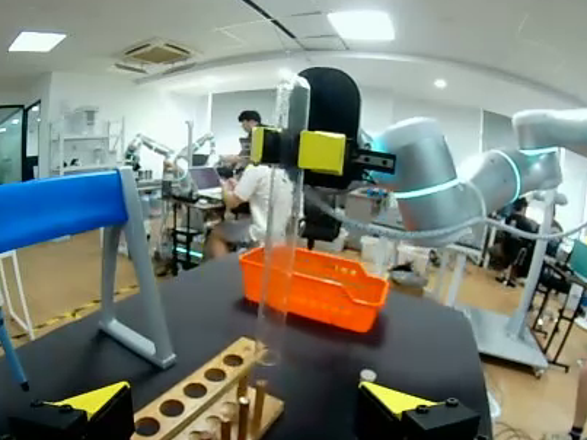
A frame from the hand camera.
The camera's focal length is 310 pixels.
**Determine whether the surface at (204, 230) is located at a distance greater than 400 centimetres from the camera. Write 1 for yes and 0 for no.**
0

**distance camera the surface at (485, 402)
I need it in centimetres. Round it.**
35 centimetres

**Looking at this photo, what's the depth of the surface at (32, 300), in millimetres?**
1713 millimetres

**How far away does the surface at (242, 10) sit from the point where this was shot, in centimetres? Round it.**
258 centimetres

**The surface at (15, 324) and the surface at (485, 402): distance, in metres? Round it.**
2.43 metres

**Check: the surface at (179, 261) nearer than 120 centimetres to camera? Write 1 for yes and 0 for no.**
0

